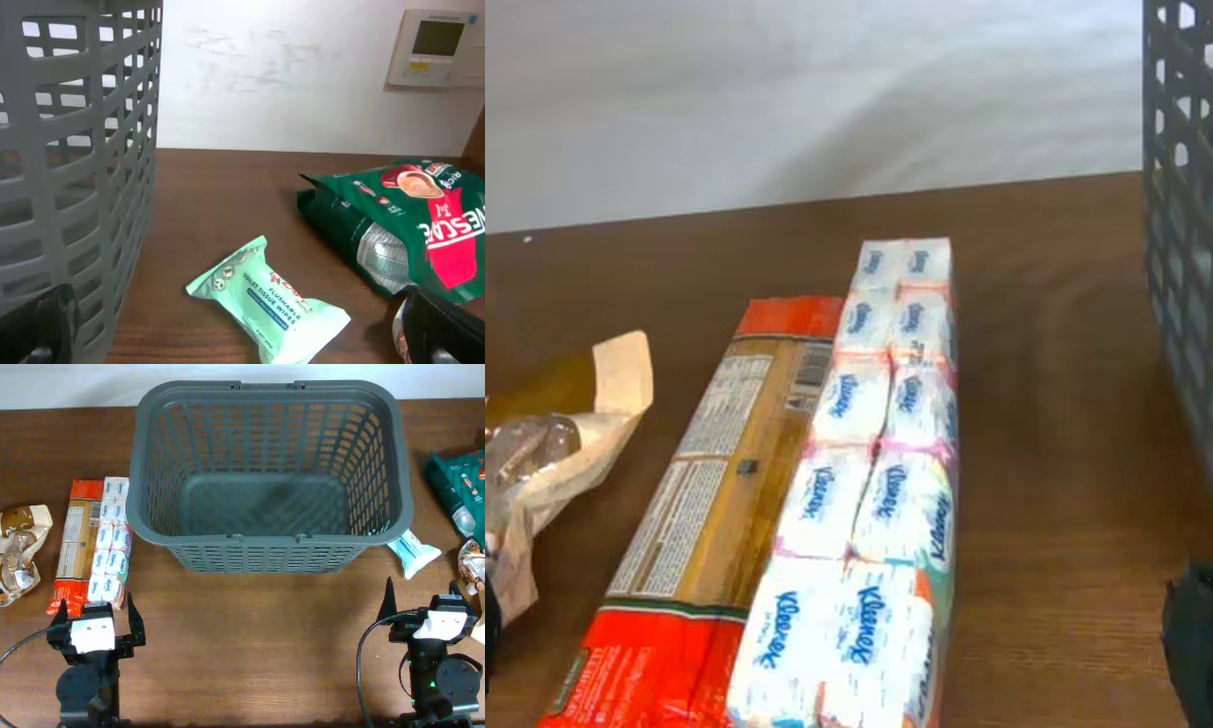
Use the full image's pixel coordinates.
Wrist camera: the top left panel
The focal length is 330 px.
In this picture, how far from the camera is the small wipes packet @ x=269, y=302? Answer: 26.3 centimetres
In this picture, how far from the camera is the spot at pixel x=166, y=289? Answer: 31.6 centimetres
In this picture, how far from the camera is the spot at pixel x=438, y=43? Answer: 56.4 centimetres
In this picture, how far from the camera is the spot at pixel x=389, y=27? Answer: 54.7 centimetres
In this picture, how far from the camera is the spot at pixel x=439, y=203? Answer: 36.8 centimetres
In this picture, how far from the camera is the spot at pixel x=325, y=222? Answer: 39.7 centimetres
